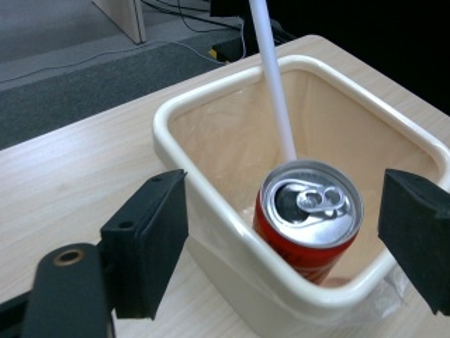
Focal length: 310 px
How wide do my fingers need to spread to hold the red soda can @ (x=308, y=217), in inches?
2.1 in wide.

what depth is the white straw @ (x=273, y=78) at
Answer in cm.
It's 22.8 cm away.

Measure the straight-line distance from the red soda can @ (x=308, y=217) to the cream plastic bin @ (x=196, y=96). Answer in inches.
Somewhere around 4.3 in.

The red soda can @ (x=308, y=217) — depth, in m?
The red soda can @ (x=308, y=217) sits about 0.153 m away.

